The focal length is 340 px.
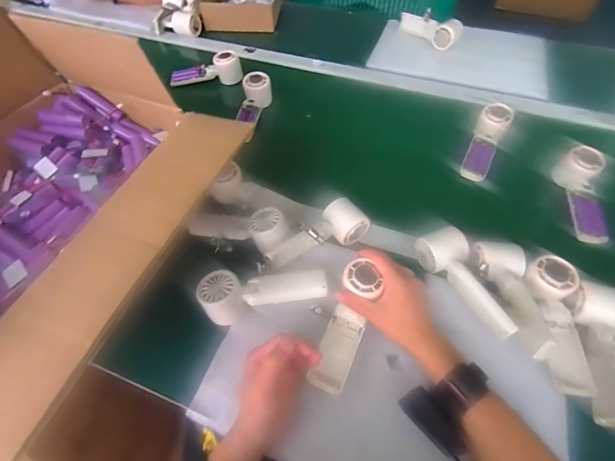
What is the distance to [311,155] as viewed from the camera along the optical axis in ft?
2.698

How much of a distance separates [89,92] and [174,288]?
0.314 metres

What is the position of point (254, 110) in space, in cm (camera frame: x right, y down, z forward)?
(-10.9, -24.6, 68.5)

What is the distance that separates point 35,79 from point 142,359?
1.503 feet

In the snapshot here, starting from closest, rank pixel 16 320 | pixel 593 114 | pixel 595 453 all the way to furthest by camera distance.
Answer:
pixel 16 320
pixel 595 453
pixel 593 114

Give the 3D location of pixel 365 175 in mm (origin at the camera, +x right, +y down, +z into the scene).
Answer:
(143, -137, 835)

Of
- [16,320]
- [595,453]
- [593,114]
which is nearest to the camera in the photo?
[16,320]

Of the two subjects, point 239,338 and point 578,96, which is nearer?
point 239,338

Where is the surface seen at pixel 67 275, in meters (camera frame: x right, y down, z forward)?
(-0.244, 0.046, 0.340)

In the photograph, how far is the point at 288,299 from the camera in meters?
0.432

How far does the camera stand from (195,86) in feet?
2.586

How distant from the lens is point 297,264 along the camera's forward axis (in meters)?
0.495

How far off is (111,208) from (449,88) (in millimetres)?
719

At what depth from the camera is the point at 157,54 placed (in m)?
0.918

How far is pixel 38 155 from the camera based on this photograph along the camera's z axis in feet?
1.478

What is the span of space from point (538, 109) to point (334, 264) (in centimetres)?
56.7

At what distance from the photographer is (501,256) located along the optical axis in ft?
1.491

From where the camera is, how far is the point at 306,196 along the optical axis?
0.857 metres

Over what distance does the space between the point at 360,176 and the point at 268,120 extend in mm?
261

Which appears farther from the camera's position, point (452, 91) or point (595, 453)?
point (452, 91)

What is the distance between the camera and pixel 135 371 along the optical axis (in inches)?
19.68

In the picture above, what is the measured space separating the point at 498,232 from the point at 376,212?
0.274 metres

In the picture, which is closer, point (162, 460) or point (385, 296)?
point (385, 296)
